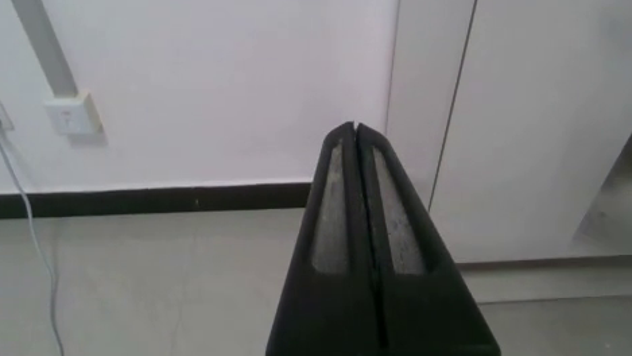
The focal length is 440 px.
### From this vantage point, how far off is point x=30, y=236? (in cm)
81.3 cm

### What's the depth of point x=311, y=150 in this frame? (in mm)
782 mm

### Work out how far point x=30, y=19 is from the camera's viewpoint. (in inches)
22.9 in

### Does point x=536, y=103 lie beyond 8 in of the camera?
yes

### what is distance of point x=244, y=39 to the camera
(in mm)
637 mm

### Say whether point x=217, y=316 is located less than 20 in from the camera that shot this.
no

